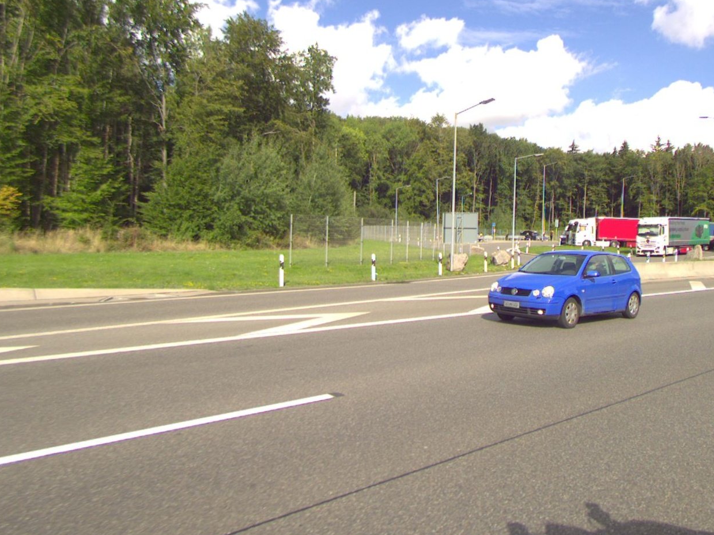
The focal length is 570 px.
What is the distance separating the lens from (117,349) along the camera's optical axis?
825 cm

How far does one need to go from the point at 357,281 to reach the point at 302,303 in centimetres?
774

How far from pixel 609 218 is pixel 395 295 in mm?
65572

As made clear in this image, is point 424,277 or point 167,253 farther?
point 167,253

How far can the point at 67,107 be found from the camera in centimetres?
3810

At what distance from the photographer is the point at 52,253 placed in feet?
92.5

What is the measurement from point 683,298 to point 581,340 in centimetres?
938

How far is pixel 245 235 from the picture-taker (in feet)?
129

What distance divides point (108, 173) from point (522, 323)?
133ft

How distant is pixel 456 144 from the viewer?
28827mm

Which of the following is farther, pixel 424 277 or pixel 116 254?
pixel 116 254

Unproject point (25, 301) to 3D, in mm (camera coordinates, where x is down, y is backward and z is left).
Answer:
(764, -14136, 7892)

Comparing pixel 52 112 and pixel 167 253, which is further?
pixel 52 112

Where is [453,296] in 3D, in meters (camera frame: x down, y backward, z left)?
(0.82, -16.41, -2.79)

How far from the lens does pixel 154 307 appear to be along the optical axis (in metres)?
13.8

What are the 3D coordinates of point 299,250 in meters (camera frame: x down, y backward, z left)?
(-1.10, -37.44, 3.67)

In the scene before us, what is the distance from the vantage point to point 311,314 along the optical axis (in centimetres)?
1225

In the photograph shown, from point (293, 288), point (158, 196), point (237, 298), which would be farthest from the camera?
point (158, 196)

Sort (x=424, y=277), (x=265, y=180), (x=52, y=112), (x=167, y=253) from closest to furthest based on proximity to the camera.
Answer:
(x=424, y=277) < (x=167, y=253) < (x=52, y=112) < (x=265, y=180)

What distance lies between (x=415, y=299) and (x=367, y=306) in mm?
2223

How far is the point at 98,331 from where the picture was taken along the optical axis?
10087 mm

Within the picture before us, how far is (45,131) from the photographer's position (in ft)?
137

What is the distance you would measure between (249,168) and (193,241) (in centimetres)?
621
